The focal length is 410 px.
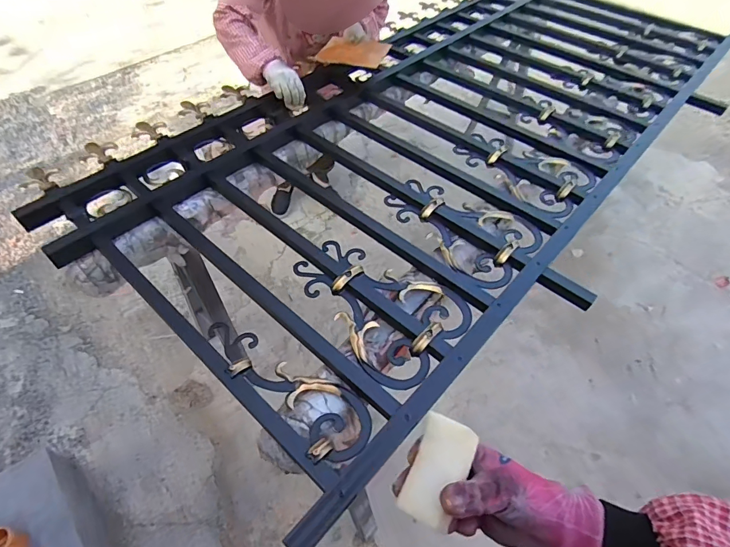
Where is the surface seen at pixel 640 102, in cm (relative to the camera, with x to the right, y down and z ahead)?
(76.1, -47.0, 118.7)

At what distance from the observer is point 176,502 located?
42.82 inches

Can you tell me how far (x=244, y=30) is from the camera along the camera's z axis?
42.47 inches

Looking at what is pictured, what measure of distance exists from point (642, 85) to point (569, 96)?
27.4 centimetres

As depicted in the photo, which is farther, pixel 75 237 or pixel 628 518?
pixel 75 237

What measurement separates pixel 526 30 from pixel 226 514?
1.871m

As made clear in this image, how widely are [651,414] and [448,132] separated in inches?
45.36

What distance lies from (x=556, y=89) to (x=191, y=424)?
150.4 cm

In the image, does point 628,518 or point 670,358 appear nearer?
point 628,518

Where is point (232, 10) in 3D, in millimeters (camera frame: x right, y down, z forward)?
(-349, -683, 1068)

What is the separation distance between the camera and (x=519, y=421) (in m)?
1.339

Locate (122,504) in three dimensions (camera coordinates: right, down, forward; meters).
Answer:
(-0.678, 0.645, 1.073)

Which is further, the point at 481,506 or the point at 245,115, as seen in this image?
the point at 245,115

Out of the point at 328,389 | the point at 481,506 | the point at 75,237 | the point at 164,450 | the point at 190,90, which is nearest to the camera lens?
the point at 481,506

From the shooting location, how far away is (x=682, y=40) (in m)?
1.415

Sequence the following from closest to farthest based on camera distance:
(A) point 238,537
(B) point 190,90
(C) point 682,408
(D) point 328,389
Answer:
1. (D) point 328,389
2. (A) point 238,537
3. (C) point 682,408
4. (B) point 190,90

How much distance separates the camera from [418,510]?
0.317m

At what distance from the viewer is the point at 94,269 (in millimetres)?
756

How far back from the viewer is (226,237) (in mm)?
1717

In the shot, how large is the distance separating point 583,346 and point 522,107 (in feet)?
2.834

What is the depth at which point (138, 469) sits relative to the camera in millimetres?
1152

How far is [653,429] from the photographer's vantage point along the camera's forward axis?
134.8 cm

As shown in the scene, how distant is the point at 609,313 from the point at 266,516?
1.376 m
